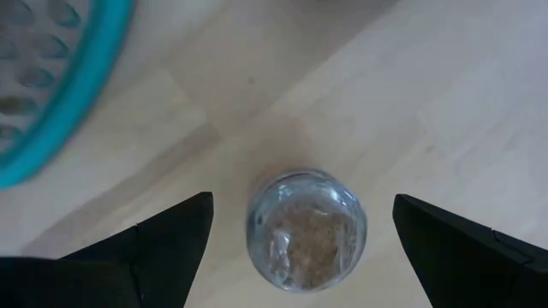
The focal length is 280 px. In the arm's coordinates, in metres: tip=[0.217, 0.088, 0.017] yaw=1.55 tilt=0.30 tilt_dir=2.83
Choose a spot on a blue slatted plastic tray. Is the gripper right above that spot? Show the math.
Blue slatted plastic tray: at (62, 34)
Going straight down, the gripper lands at: (302, 204)
Error right in the image ≈ -0.094 m
Error up in the image ≈ 0.068 m
Image right, in the arm's axes = (cos(yaw), sin(yaw)) = (cos(1.55), sin(1.55)) = (0.021, 1.000)
Image up, in the arm's axes = (-sin(yaw), cos(yaw)) = (-1.000, 0.021)
Move = error right · image right + error up · image up = -0.094 · (0.021, 1.000) + 0.068 · (-1.000, 0.021) = (-0.070, -0.093) m
Target = tip + move = (0.217, 0.088) + (-0.070, -0.093) = (0.147, -0.005) m
Length of the move = √((-0.070)² + (-0.093)²) = 0.116 m
Lined up (within 0.02 m)? 0.116 ≥ 0.02, so no
